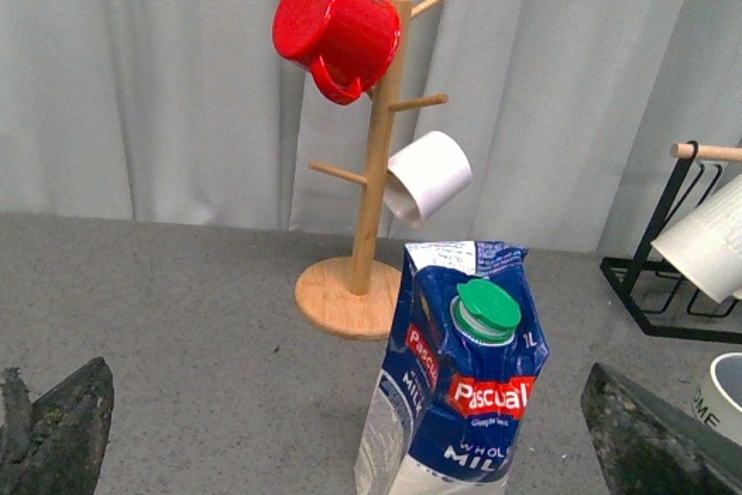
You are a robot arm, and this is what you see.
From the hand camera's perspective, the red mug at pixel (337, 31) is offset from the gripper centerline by 1.9 centimeters up.
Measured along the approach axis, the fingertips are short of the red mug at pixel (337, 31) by 34.2 centimeters.
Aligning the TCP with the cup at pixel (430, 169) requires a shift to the right.
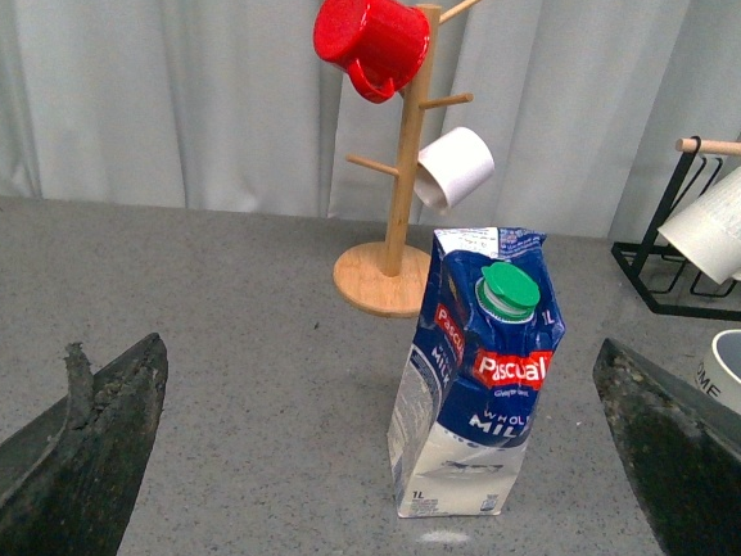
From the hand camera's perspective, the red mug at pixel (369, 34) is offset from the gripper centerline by 2.1 centimeters up.
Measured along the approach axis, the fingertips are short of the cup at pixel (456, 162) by 40.8 centimeters.
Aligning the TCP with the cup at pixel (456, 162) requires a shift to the right.
